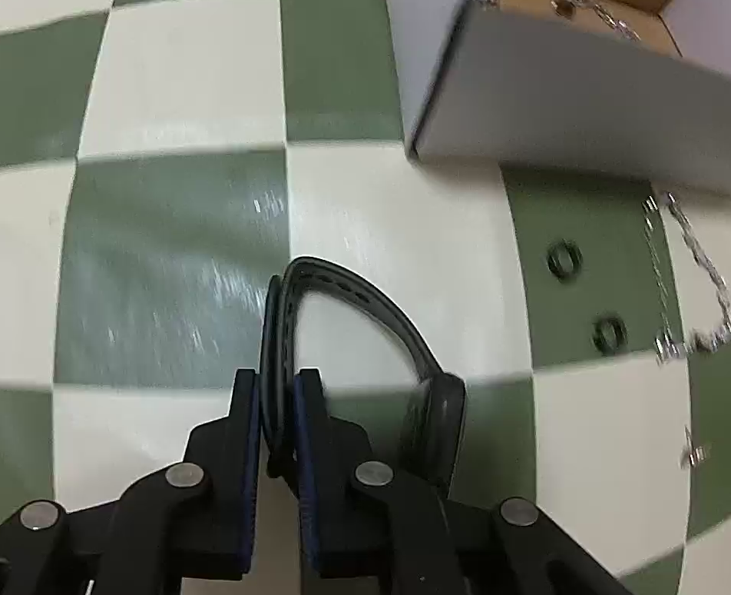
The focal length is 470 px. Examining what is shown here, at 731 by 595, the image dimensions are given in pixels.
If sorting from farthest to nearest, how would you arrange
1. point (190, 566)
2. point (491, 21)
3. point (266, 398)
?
1. point (266, 398)
2. point (491, 21)
3. point (190, 566)

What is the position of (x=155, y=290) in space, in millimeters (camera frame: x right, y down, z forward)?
(-62, -2, 131)

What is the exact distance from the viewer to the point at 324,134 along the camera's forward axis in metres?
0.150

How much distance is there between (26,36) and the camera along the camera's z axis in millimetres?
144

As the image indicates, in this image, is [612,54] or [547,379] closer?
[612,54]

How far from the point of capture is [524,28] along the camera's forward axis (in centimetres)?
9.2

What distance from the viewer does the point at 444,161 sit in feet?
0.505

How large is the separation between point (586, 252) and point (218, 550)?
147 millimetres

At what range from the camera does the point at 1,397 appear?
0.114 metres

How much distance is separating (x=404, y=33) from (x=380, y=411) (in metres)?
0.121

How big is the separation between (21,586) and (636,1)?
12.60 inches

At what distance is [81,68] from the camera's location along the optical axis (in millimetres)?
144

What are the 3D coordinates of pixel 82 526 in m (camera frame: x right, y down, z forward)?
(-0.043, 0.039, 0.060)

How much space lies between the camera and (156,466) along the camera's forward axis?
120 millimetres

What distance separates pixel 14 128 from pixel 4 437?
0.380 feet

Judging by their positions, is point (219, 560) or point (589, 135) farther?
point (589, 135)

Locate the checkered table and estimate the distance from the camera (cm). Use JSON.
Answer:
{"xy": [178, 84], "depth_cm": 14.8}

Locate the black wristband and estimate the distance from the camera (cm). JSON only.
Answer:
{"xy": [564, 260], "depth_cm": 15.3}

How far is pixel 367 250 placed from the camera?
0.143 meters
